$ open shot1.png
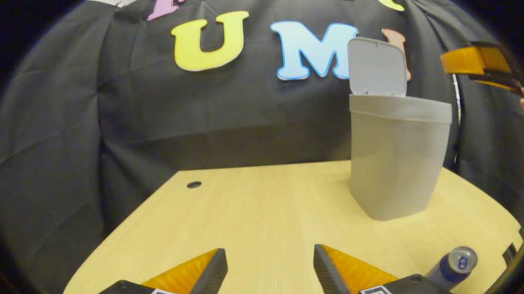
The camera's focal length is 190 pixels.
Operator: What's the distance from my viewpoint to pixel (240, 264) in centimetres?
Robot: ~26.0 cm
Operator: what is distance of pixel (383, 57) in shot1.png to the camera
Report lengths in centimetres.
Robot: ~38.0 cm
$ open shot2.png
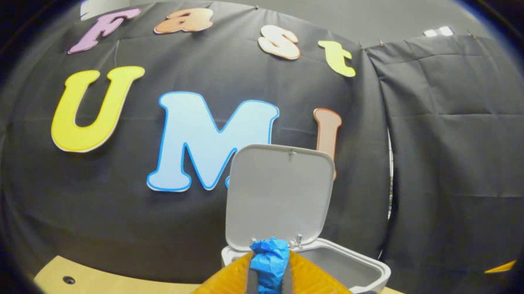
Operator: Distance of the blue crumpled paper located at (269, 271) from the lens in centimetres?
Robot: ~8.7 cm
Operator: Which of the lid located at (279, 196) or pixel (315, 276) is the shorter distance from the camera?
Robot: Pixel (315, 276)
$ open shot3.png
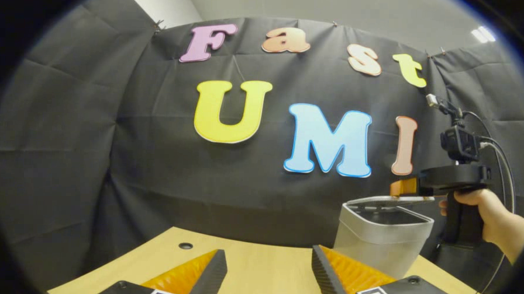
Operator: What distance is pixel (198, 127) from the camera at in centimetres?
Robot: ~78.2 cm
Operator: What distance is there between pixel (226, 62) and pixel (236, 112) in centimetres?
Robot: ~32.1 cm
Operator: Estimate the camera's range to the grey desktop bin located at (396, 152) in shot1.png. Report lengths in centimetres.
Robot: ~26.3 cm
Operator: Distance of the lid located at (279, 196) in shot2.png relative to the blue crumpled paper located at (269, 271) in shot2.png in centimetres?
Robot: ~23.1 cm
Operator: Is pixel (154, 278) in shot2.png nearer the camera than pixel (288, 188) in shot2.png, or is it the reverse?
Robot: Pixel (288, 188) in shot2.png
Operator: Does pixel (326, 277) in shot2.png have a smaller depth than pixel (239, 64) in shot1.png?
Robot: Yes
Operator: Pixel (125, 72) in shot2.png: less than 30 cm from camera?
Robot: No
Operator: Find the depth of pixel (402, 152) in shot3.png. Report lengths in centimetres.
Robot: ~74.5 cm
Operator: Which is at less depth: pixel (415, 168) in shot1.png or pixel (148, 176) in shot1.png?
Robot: Pixel (415, 168) in shot1.png
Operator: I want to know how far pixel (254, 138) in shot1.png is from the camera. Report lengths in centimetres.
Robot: ~74.1 cm
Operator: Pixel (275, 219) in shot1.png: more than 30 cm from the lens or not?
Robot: Yes
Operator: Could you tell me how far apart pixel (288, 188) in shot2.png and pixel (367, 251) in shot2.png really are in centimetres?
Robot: ~79.3 cm
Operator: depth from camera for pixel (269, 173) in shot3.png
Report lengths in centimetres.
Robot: ~76.7 cm
